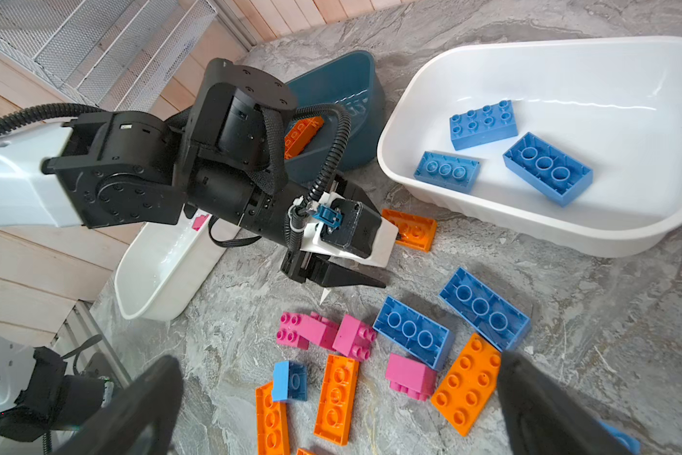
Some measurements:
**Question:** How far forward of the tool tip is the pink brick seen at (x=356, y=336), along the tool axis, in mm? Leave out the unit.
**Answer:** 149

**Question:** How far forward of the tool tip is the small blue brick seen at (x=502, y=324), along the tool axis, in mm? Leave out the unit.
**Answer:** 120

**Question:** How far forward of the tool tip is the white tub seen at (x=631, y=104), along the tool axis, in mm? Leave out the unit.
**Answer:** 221

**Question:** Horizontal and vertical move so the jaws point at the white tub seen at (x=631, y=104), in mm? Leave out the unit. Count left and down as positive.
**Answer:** [-264, -19]

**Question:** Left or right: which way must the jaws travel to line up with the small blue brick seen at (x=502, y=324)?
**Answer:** right

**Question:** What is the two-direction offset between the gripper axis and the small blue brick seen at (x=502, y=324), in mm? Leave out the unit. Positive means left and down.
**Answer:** [-134, 119]

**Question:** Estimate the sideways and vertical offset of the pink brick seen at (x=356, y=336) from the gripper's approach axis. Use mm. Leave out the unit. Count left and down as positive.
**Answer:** [-22, 165]

